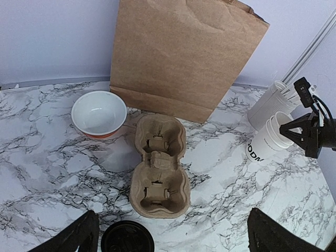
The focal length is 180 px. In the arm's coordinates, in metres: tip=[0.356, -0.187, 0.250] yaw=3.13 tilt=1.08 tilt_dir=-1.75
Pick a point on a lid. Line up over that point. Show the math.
Lid: at (127, 238)
Spot straight below the gripper: (134, 232)
Offset right in the picture ≈ -0.013 m
Offset up in the picture ≈ -0.010 m
Picture right, in the arm's axes = (cos(yaw), sin(yaw)) = (cos(3.13), sin(3.13)) = (-1.000, 0.012)
Picture up, in the arm's axes = (-sin(yaw), cos(yaw)) = (-0.012, -1.000)
Move = offset right × picture right + offset up × picture up = -0.013 × (-1.000, 0.012) + (-0.010) × (-0.012, -1.000) = (0.013, 0.010) m
New position = tip + move = (0.356, -0.187) + (0.013, 0.010) = (0.369, -0.177) m
Distance to move = √(0.013² + 0.010²) = 0.016 m
Lined up to begin with (within 0.02 m)? 0.016 < 0.02, so yes
